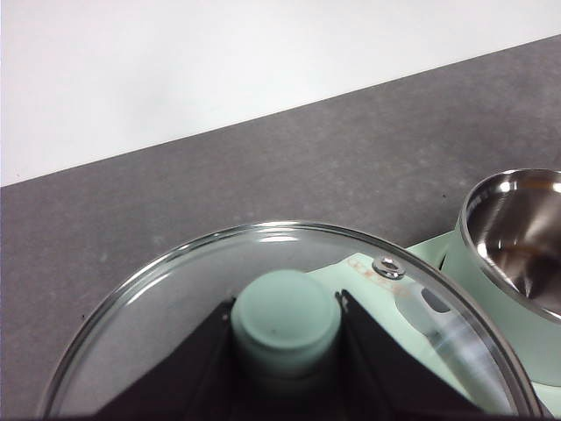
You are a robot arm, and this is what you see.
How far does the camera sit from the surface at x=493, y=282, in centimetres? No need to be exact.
28 centimetres
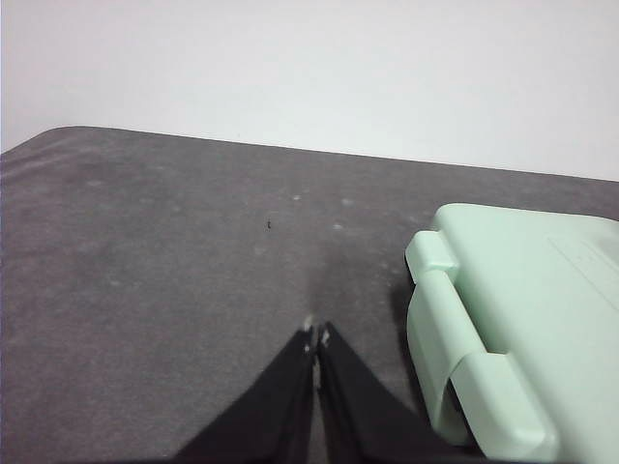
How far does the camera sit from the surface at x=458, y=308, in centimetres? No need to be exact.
25 centimetres
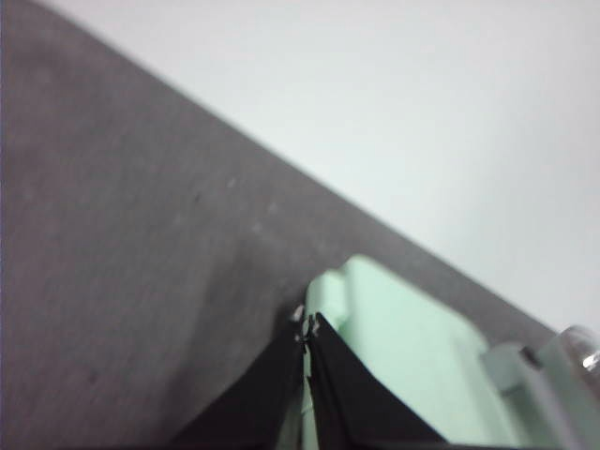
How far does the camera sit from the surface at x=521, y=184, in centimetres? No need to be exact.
77 centimetres
